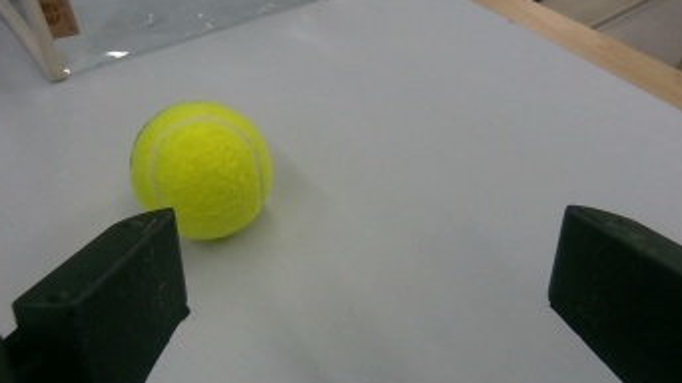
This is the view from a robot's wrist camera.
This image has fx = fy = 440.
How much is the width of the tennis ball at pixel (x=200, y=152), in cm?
approximately 6.1 cm

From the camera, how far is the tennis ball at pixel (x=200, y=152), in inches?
approximately 7.2 in

